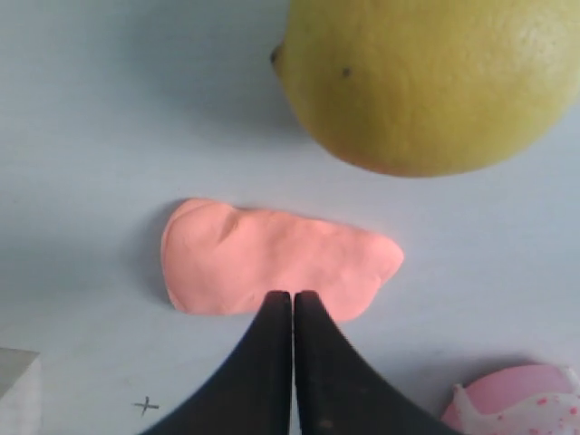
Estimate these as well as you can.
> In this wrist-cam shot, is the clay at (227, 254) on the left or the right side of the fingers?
left
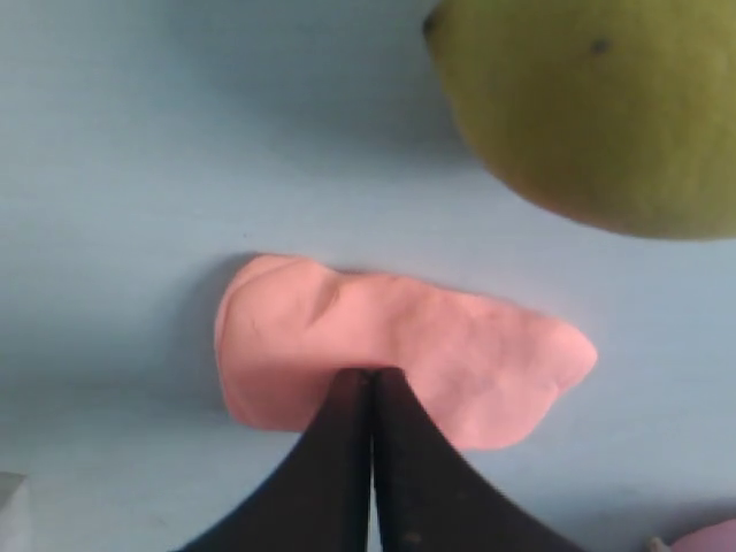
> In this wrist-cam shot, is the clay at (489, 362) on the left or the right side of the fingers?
right
